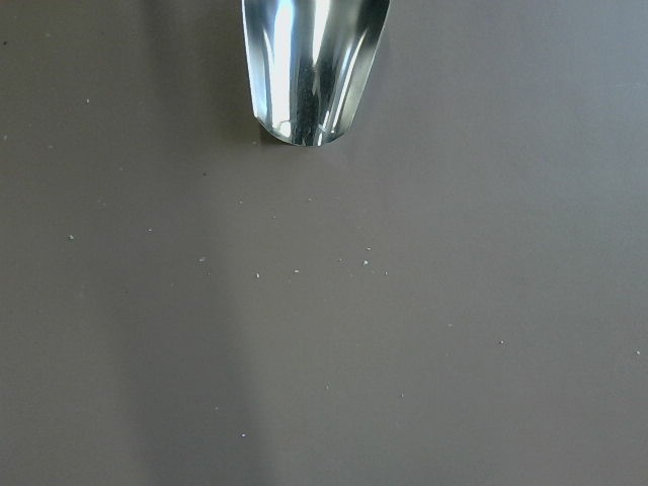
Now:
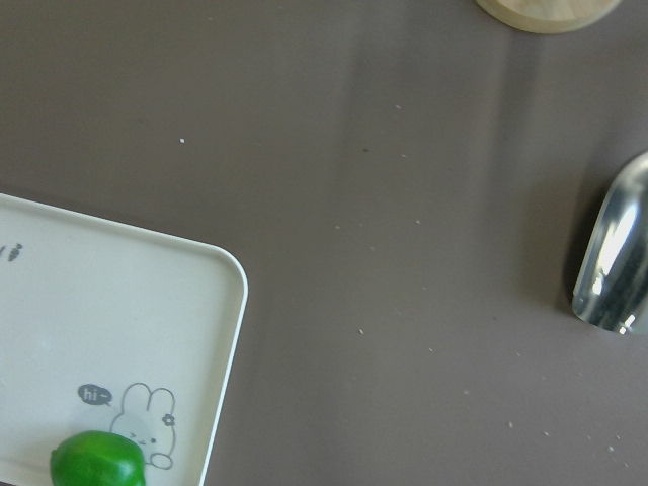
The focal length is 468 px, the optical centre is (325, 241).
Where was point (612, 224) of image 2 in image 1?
[265, 33]
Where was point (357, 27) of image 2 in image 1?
out of view
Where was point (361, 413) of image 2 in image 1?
[106, 318]
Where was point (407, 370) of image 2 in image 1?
[135, 258]
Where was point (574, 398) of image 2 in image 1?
[313, 227]
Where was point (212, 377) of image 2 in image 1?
out of view
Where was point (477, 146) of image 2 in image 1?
out of view
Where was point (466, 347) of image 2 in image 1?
[186, 214]
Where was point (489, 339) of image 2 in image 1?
[207, 198]
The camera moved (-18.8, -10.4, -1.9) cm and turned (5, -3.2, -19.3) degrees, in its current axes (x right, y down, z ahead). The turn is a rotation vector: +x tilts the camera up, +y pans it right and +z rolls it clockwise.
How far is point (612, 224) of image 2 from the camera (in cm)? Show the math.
Same point in image 1: (265, 33)
Lens distortion: small
With the camera's turn undone = (265, 33) rotated by (-5, 3.2, 19.3) degrees = (355, 76)
Disparity in x = 355 - 612 = -257 px
Pixels from centre = 355 - 325 = 30 px
Depth = (focal length * move right - pixels from centre * move ahead) / disparity = (468 * (-18.8) - 30 * (-1.9)) / (-257) = (-8798.4 - (-57)) / (-257) = -8741.4 / (-257) = 34.0 cm
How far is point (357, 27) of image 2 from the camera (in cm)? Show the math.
Same point in image 1: out of view, so can't triangulate
Depth by eye ~ 37.9 cm
